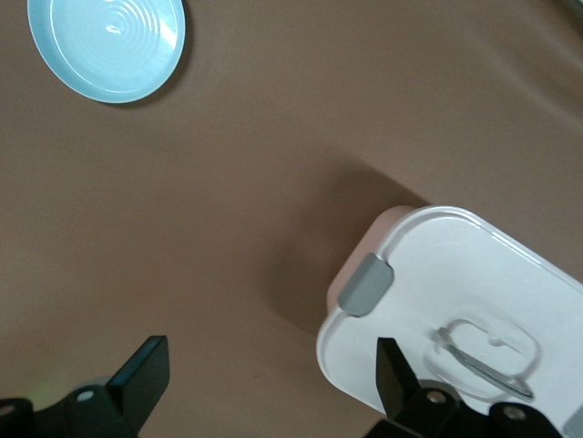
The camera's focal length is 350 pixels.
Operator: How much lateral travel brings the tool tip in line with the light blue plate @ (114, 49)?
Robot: Left 215 mm.
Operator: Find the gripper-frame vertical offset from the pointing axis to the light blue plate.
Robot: Up 253 mm.
